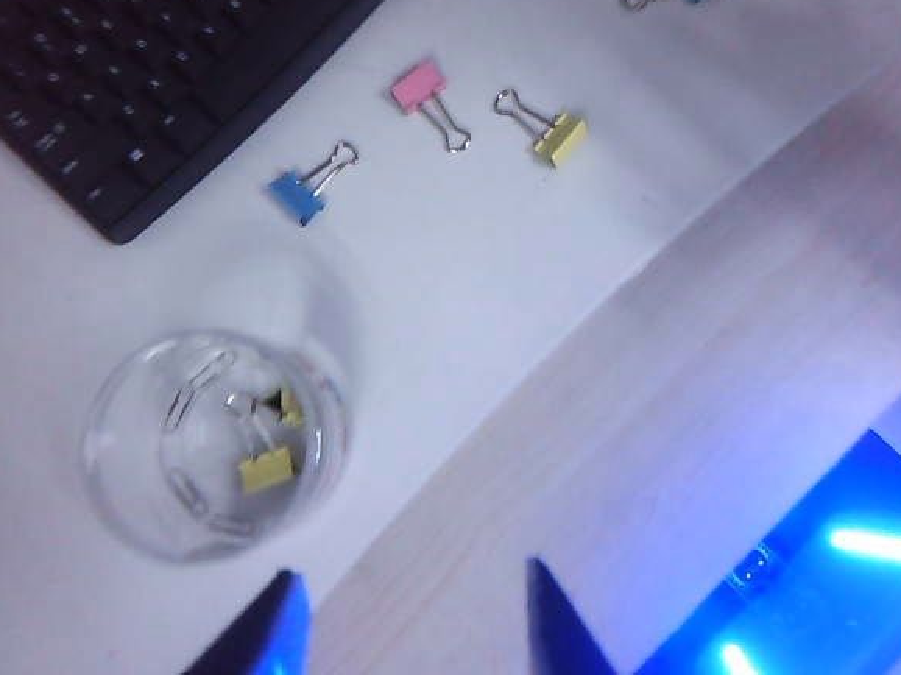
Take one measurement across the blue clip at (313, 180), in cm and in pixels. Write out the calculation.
True size ≈ 4.8 cm
Opposite edges: (284, 207), (351, 146)
Size in the image = √((351 − 284)² + (207 − 146)²) = 91 px
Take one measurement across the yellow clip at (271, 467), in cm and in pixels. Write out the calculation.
True size ≈ 2.5 cm
Opposite edges: (242, 479), (290, 461)
Size in the image = √((290 − 242)² + (479 − 461)²) = 51 px
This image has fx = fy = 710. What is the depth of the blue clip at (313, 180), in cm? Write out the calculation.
Depth = focal length × true size / size in the image = 710 × 4.8 / 91 = 37.5 cm
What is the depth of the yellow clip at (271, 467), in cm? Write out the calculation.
Depth = focal length × true size / size in the image = 710 × 2.5 / 51 = 34.8 cm
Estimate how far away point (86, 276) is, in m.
0.377
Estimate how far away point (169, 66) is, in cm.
36.0
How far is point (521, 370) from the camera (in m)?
0.360
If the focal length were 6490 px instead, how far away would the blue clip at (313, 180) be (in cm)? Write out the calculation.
Depth = focal length × true size / size in the image = 6490 × 4.8 / 91 = 342.3 cm
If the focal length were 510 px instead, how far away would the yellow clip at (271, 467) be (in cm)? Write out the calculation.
Depth = focal length × true size / size in the image = 510 × 2.5 / 51 = 25.0 cm
